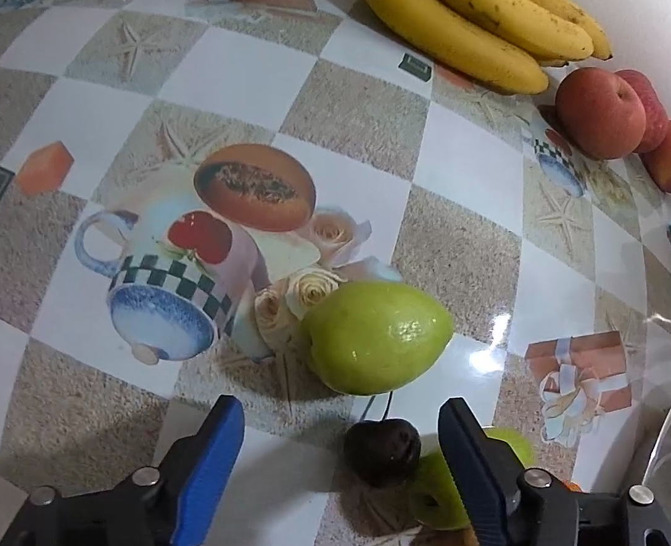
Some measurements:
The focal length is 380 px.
pixel (530, 516) depth value (cm) = 6.2
the green fruit at (433, 491) depth value (cm) = 11.0
pixel (660, 350) depth value (cm) = 20.1
pixel (250, 21) depth value (cm) = 18.7
pixel (428, 100) depth value (cm) = 19.8
pixel (522, 209) depth value (cm) = 19.1
